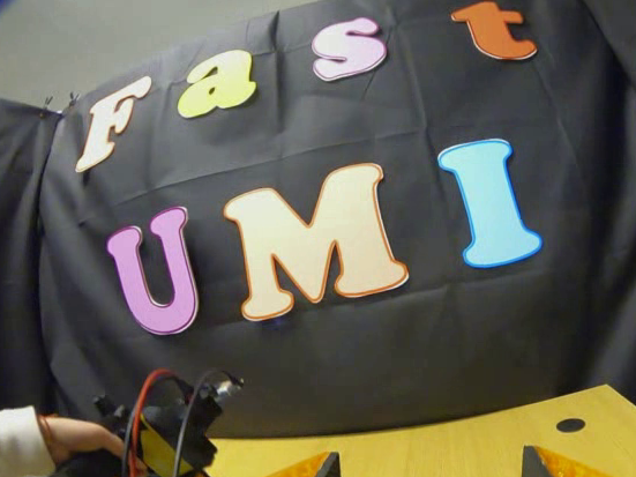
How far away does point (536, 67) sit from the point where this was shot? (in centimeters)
~77.3 centimeters.
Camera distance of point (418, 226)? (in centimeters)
~76.2 centimeters.
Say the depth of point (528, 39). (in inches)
~31.7 inches.
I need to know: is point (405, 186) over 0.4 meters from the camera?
Yes.
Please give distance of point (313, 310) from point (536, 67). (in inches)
~35.6 inches.
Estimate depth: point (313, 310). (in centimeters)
~78.3 centimeters.
